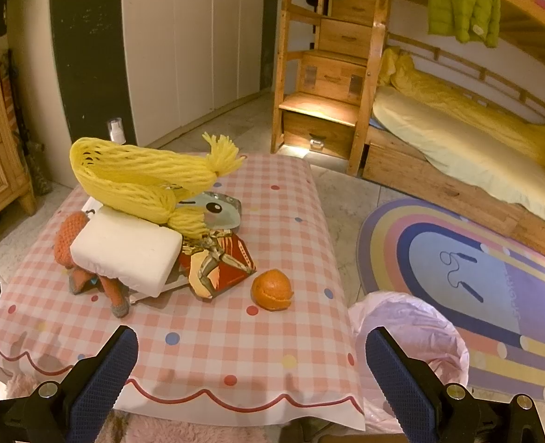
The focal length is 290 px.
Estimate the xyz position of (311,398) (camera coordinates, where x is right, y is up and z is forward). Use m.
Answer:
(0.039, -0.162, 0.226)

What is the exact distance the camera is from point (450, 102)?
175.3cm

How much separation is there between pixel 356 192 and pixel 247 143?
0.722 meters

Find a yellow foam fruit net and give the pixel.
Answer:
[136,177]

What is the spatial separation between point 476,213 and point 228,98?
1.887 metres

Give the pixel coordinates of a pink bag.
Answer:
(415, 335)

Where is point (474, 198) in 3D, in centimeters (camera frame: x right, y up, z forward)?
(102.7, 14.6, 118.9)

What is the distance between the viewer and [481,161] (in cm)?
109.1

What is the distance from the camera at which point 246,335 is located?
26.9 centimetres

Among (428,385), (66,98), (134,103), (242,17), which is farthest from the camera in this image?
(242,17)

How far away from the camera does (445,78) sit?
2012 mm

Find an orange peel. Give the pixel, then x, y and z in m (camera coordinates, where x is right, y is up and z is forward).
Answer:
[273, 291], at (0.001, -0.070, 0.281)

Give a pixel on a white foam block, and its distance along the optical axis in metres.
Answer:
(126, 251), 0.245 metres

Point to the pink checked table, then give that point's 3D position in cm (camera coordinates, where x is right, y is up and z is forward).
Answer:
(201,344), at (-6.9, -12.0, 25.6)

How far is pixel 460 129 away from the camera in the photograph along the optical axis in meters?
1.334

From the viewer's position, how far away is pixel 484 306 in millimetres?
833

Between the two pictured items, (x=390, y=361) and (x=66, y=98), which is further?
(x=66, y=98)

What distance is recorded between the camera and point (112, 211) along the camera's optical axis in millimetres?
271

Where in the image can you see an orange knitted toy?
(68,237)

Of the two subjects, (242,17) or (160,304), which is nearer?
(160,304)

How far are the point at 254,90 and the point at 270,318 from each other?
2.507m

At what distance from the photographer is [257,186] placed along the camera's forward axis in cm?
48.9

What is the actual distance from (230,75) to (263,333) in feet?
7.084
